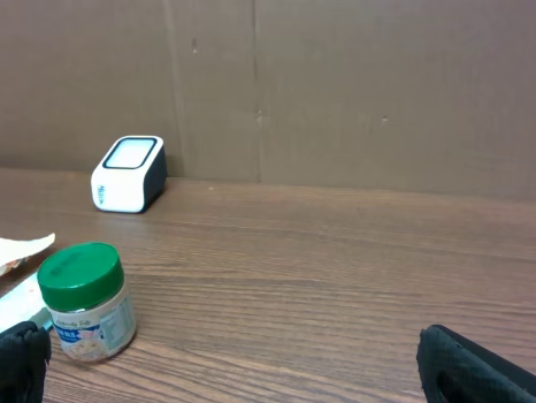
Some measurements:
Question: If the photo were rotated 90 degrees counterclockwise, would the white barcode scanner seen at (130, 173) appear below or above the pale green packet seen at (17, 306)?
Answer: above

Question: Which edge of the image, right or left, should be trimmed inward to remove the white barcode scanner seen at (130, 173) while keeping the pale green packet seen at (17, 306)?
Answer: right

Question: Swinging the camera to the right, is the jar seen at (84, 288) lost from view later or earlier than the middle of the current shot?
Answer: earlier

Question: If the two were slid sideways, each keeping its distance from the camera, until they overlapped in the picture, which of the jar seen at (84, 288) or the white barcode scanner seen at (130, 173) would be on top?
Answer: the jar

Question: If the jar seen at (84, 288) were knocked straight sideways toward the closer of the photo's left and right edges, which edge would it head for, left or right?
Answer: left

